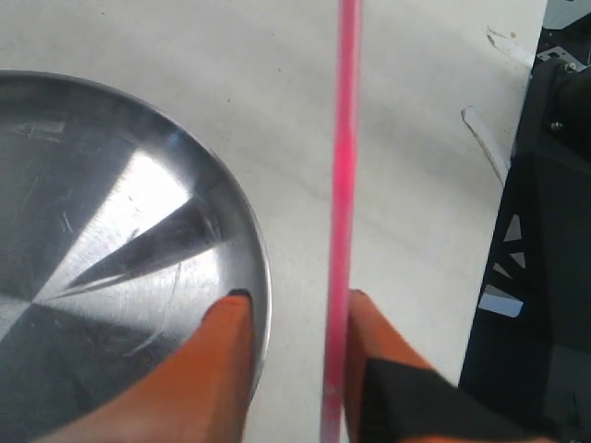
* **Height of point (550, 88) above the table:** 1.0 inches
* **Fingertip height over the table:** 6.5 inches
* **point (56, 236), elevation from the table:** 0.0 inches
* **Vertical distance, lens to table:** 11.1 inches
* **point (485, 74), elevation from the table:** 0.0 inches
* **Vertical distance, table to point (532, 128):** 0.7 inches
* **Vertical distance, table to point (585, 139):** 1.5 inches
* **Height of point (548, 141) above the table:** 1.0 inches
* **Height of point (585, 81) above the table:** 2.1 inches
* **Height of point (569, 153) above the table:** 1.1 inches
